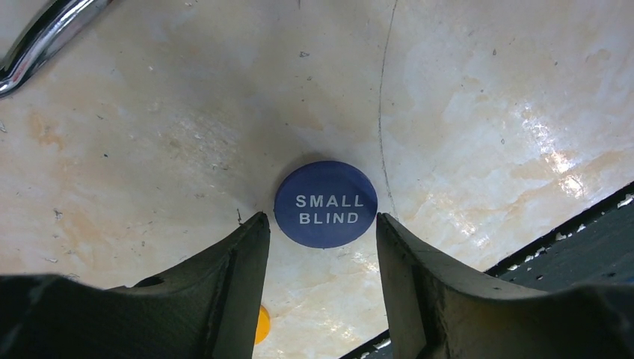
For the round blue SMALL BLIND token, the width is 46 mm.
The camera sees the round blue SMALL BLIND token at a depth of 144 mm.
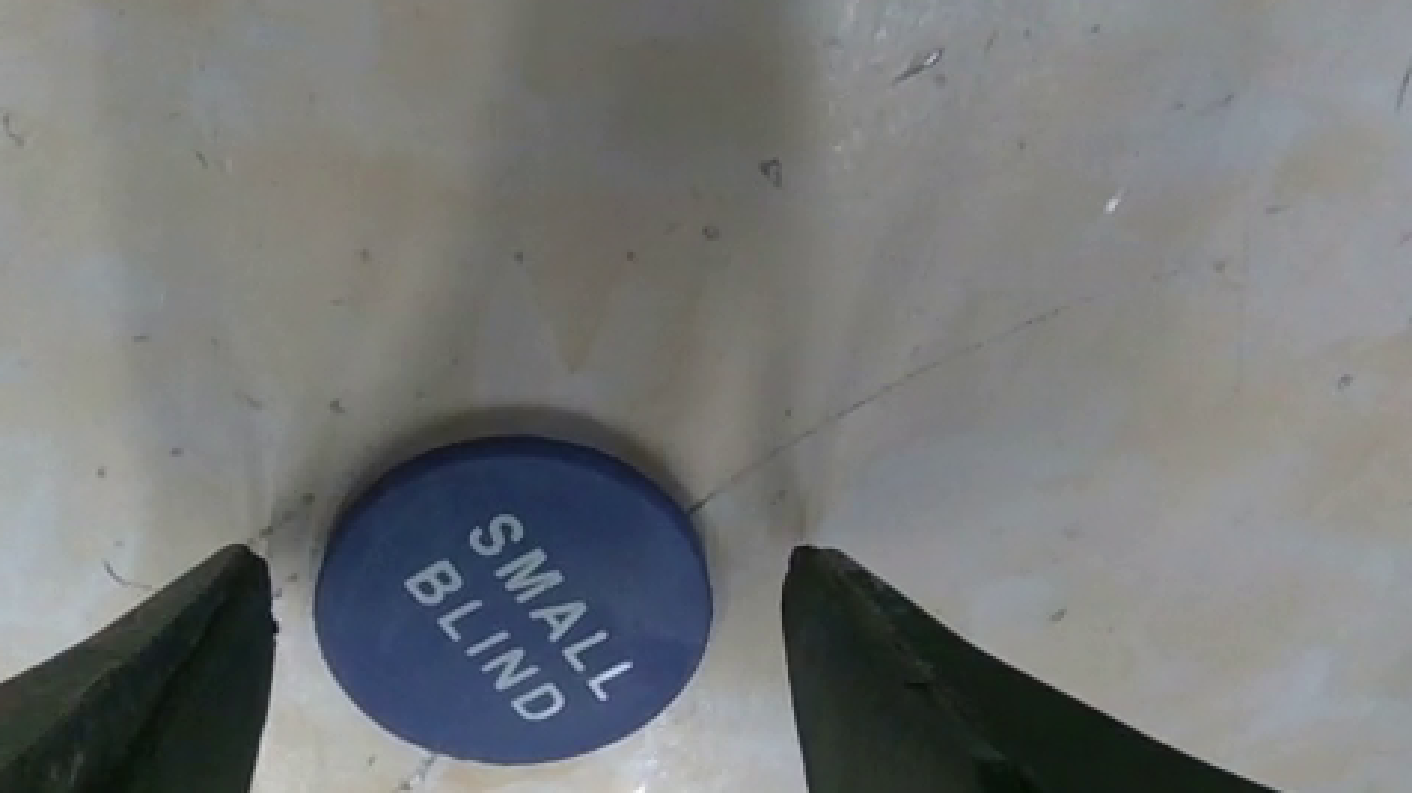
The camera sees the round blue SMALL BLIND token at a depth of 148 mm.
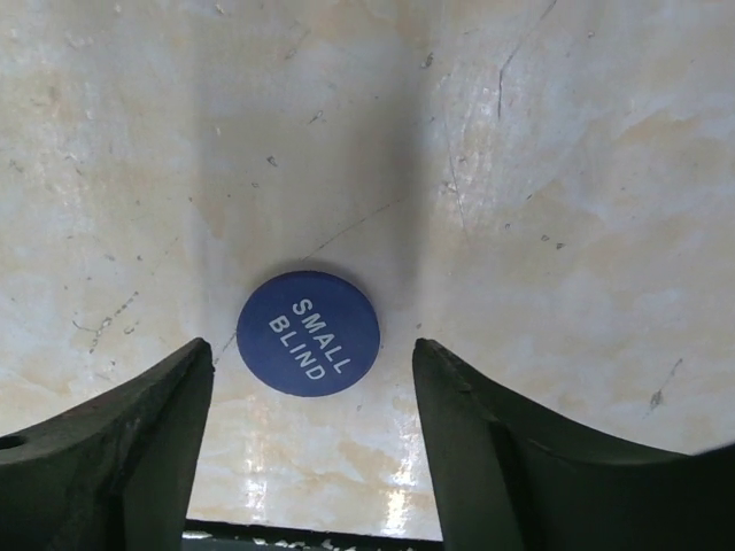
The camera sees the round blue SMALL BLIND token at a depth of 144 mm.
